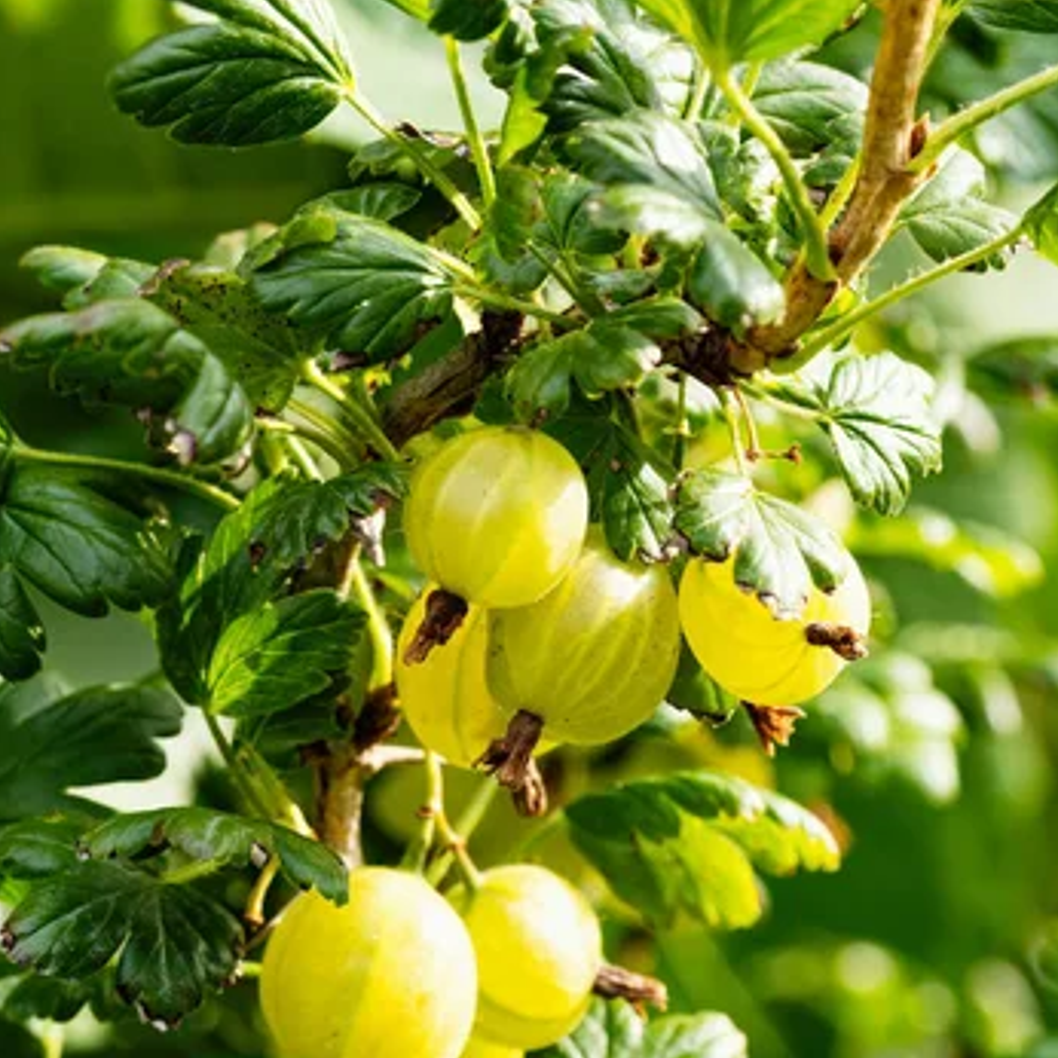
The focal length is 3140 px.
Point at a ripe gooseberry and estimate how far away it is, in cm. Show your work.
Pixel: (582, 662)
Edge pixels: (499, 778), (652, 567)
Size in pixels = sqrt((652 - 499)^2 + (778 - 567)^2) = 261 px
Real size: about 2.4 cm
Depth = focal length * real size / size in pixels = 3140 * 2.4 / 261 = 28.9 cm
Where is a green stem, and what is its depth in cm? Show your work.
Pixel: (894, 298)
Edge pixels: (775, 368), (1019, 227)
Size in pixels = sqrt((1019 - 775)^2 + (368 - 227)^2) = 282 px
Real size: about 2.6 cm
Depth = focal length * real size / size in pixels = 3140 * 2.6 / 282 = 29.0 cm
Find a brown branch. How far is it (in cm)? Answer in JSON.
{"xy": [906, 59], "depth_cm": 27.4}
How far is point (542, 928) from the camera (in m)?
0.32
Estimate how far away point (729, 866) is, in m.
0.35
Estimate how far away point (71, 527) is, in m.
0.30
